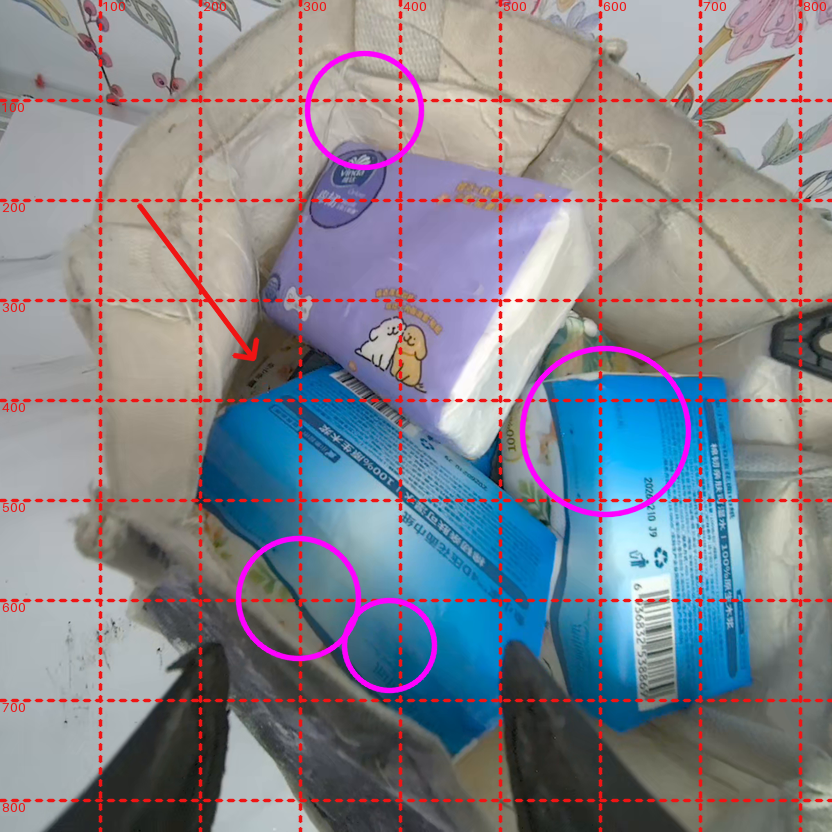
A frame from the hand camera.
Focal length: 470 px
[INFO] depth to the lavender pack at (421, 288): 0.178 m
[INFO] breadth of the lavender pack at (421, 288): 0.119 m
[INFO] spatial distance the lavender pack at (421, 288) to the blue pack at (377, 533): 0.087 m
